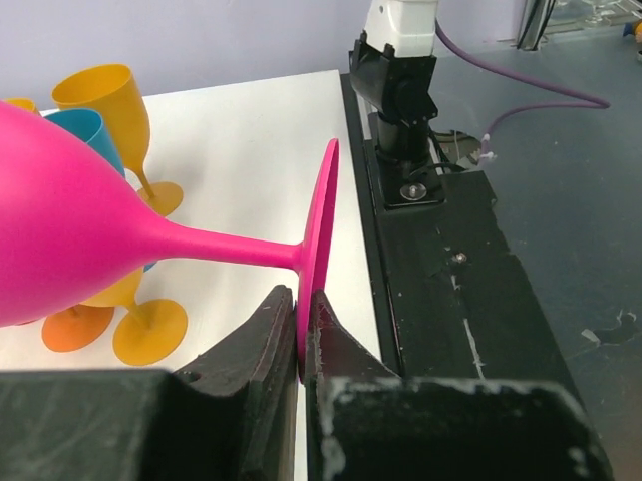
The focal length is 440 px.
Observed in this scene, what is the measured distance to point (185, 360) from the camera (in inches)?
15.86

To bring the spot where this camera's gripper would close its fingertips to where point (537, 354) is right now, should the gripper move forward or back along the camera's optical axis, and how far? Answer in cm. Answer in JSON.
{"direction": "forward", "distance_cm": 21.7}

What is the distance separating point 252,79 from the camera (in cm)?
78.7

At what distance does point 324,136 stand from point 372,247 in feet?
0.72

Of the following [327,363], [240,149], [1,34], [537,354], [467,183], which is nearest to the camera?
[327,363]

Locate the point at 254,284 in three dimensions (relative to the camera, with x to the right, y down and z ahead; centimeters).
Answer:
(-7.0, 4.6, 45.6)

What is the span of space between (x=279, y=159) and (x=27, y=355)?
1.208 ft

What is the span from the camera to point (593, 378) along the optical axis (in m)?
0.35

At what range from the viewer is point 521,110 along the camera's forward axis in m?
0.61

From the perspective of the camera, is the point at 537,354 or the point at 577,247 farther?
the point at 577,247

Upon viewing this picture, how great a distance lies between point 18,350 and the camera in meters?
0.43

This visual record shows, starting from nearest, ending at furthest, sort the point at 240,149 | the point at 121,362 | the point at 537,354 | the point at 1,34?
the point at 537,354
the point at 121,362
the point at 240,149
the point at 1,34

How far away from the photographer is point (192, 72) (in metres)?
0.77

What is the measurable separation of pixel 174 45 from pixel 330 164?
723mm

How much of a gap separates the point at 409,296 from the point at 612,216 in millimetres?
241

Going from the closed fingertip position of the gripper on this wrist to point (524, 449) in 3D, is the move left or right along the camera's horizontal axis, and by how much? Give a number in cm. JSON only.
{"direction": "right", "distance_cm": 2.1}

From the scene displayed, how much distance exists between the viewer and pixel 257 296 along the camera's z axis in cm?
44.5

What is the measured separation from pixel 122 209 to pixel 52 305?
35 millimetres

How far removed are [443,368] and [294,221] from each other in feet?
0.78

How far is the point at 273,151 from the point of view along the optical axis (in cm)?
61.0

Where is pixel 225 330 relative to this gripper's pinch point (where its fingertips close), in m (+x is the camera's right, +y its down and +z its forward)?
(-0.087, 0.069, 0.272)

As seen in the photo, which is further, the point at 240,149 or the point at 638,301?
the point at 240,149

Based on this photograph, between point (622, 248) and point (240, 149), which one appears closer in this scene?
point (622, 248)

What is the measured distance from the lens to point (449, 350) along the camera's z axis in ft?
1.24

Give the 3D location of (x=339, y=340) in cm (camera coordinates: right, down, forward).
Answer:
(0.4, 2.2, 9.6)

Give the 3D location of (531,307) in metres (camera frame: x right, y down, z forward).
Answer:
(0.192, 0.061, 0.397)

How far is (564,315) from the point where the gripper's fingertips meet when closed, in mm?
332
